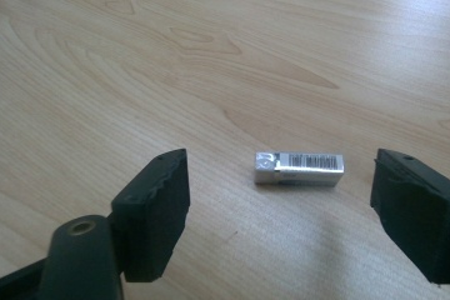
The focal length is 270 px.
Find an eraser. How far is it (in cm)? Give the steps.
Location: (298, 168)
Edge pixels: (255, 167), (344, 170)
Apparent size = √((344 - 255)² + (170 - 167)²) = 89 px
Actual size ≈ 4.3 cm
Distance = focal length · actual size / apparent size = 270 · 4.3 / 89 = 13.0 cm
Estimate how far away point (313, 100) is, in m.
0.17
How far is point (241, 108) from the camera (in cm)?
16.9
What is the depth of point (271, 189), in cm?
14.4
